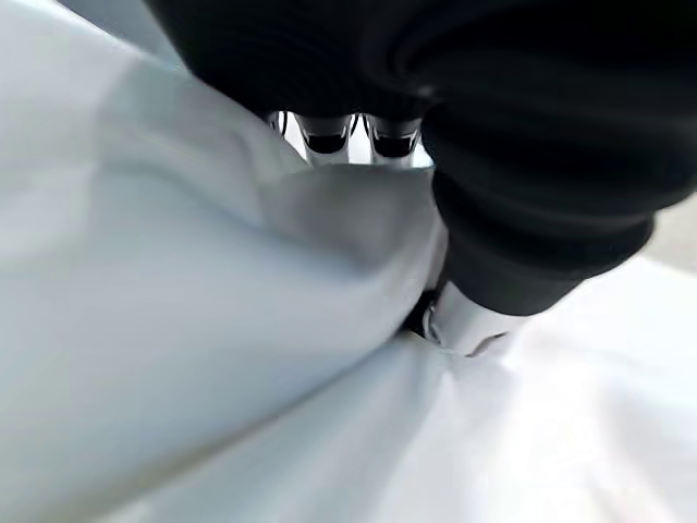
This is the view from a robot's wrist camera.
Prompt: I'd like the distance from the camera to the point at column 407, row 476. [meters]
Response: 0.105

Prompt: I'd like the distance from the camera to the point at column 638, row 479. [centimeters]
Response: 10.8

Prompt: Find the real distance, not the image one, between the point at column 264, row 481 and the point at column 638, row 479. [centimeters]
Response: 11.7

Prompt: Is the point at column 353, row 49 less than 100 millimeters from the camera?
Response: yes

